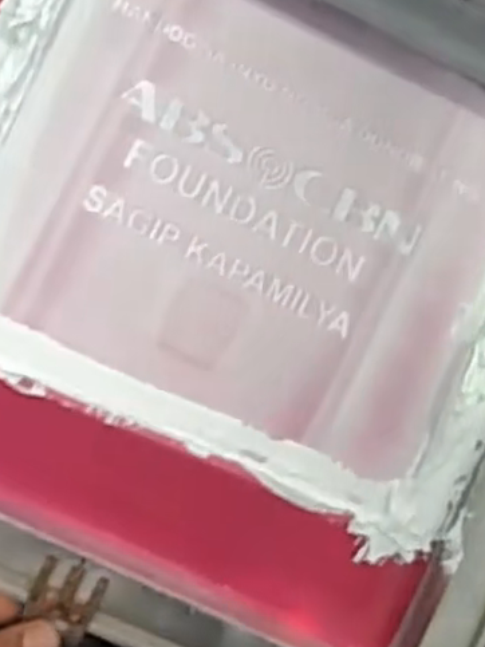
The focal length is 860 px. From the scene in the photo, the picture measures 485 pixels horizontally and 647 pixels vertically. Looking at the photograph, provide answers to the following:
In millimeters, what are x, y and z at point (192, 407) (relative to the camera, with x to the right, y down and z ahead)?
(-31, 50, 524)

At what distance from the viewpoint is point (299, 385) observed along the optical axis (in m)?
0.538

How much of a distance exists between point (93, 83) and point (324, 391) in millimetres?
235

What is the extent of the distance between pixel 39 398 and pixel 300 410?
0.521ft

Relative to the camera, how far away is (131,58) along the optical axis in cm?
49.7

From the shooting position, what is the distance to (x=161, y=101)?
0.504 meters

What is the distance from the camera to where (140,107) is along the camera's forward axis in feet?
1.649

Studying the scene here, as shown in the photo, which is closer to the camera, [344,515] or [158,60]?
[158,60]

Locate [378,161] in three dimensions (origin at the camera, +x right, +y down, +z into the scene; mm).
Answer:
(85, -101, 530)

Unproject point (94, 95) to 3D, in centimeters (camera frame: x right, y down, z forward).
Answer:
(-8.8, -13.5, 49.7)

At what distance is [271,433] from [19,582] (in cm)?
16.8

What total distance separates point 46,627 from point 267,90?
328mm

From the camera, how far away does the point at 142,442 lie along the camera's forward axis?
0.523m

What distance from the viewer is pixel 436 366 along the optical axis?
0.549 meters

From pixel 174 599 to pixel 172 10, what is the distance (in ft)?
1.131

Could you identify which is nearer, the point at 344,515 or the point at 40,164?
the point at 40,164

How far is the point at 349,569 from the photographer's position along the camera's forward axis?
0.556m

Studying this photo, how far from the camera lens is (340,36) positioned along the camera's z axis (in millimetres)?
514

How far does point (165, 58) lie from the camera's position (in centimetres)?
50.0

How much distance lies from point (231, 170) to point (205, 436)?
0.529 ft
